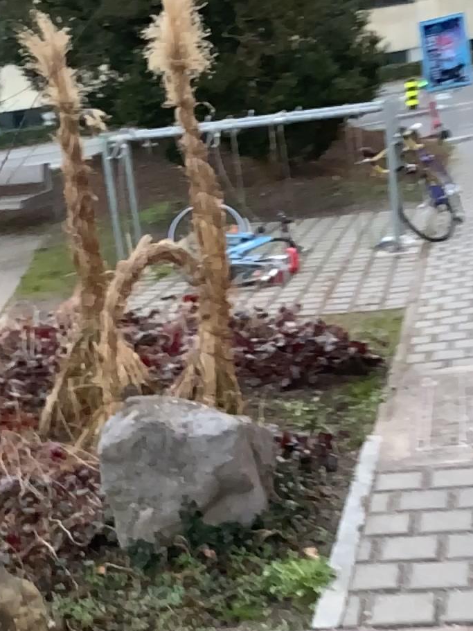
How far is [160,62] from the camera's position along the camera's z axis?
4328 mm

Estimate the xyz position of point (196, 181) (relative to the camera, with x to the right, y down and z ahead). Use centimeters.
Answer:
(-15, -51, 429)

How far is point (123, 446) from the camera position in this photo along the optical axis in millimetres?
3444

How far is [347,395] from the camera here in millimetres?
4868

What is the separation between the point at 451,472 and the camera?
381cm

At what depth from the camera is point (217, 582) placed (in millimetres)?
3233

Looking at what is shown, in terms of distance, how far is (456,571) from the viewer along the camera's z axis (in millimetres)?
3093

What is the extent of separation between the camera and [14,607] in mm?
3028

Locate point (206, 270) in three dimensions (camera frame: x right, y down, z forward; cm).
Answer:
(-12, -18, 436)

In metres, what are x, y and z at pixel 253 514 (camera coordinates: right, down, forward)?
(0.05, 0.63, 3.51)

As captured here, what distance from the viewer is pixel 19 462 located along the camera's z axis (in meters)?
4.08

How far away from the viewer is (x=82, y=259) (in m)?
4.21
